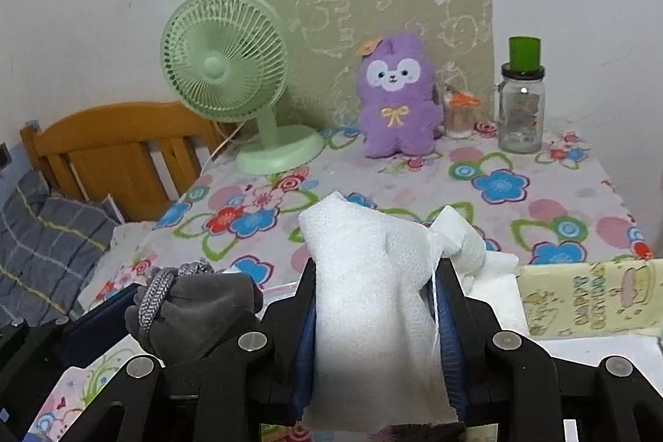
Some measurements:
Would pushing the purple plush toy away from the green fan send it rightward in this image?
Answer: yes
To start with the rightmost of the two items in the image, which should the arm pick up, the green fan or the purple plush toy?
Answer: the purple plush toy
